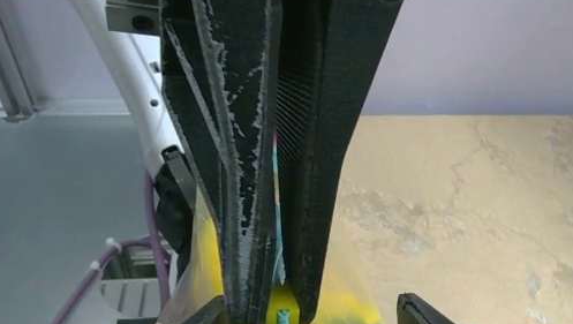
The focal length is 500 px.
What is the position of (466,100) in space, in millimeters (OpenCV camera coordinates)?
(256, -87, 707)

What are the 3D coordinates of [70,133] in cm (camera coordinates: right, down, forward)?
(-25.8, -3.3, 62.7)

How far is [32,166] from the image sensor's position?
0.58 meters

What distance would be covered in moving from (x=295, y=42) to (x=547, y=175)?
579mm

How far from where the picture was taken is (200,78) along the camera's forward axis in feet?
0.41

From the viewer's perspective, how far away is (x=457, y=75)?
2.238ft

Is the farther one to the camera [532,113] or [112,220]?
[532,113]

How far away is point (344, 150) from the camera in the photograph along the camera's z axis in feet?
0.35

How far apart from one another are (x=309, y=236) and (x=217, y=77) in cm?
3.9

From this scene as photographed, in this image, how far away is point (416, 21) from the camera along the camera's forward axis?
24.94 inches

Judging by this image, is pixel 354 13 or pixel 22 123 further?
pixel 22 123

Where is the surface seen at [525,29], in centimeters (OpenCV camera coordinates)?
(31.0, -17.2, 64.6)

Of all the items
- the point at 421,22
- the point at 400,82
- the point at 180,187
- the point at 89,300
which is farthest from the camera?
the point at 400,82

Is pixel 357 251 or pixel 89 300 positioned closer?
pixel 89 300

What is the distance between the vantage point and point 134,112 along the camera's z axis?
0.38 metres

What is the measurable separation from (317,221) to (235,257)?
0.02 metres

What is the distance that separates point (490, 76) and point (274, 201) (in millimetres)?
655

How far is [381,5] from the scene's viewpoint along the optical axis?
0.333 ft

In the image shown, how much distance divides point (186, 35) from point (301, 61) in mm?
39

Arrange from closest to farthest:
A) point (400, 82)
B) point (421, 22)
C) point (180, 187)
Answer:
point (180, 187), point (421, 22), point (400, 82)

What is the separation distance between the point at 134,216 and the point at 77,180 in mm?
89

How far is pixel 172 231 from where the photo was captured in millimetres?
380

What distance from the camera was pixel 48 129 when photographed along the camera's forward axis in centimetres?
63.1
